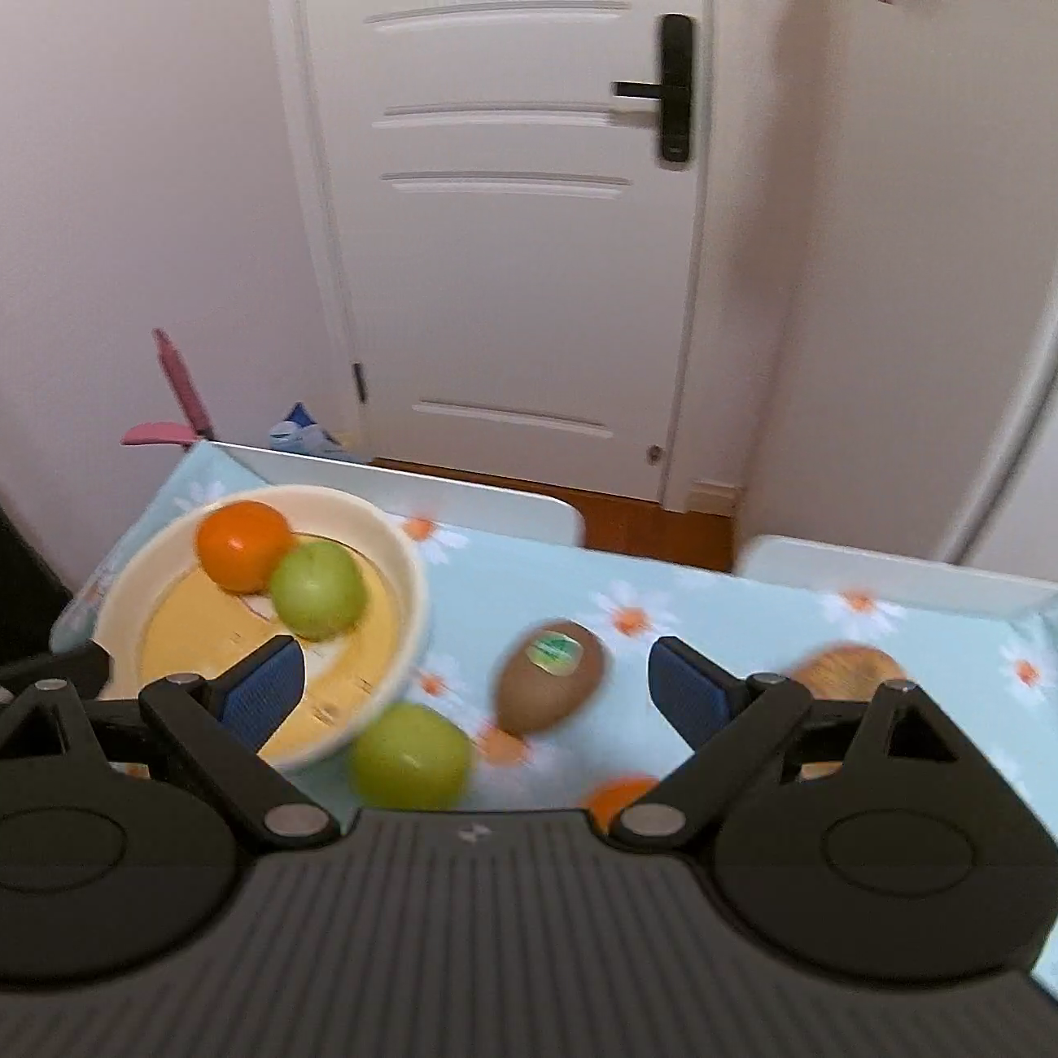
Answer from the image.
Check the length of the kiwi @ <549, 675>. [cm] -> 6.4
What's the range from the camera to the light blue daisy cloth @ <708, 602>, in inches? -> 13.1
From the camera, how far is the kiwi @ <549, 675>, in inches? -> 10.7
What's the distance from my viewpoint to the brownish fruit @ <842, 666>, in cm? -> 23.0
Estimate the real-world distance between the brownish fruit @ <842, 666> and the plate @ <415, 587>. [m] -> 0.218
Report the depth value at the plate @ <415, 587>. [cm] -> 31.8
